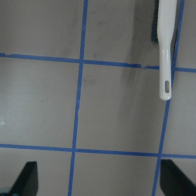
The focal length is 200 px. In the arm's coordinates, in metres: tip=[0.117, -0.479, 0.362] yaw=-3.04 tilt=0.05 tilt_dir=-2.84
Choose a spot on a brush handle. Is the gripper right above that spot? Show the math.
Brush handle: pixel (168, 39)
Going straight down, the gripper lands at: (82, 101)
Gap right in the picture ≈ 0.194 m
Gap up in the picture ≈ 0.144 m
Picture right, in the arm's axes = (cos(yaw), sin(yaw)) = (cos(-3.04), sin(-3.04)) = (-0.995, -0.101)
Picture up, in the arm's axes = (-sin(yaw), cos(yaw)) = (0.101, -0.995)
Move = gap right × picture right + gap up × picture up = 0.194 × (-0.995, -0.101) + 0.144 × (0.101, -0.995) = (-0.178, -0.163) m
Goal = tip + move = (0.117, -0.479) + (-0.178, -0.163) = (-0.061, -0.642) m
Length of the move = √((-0.178)² + (-0.163)²) = 0.241 m
Lined up (within 0.02 m)? 0.241 ≥ 0.02, so no
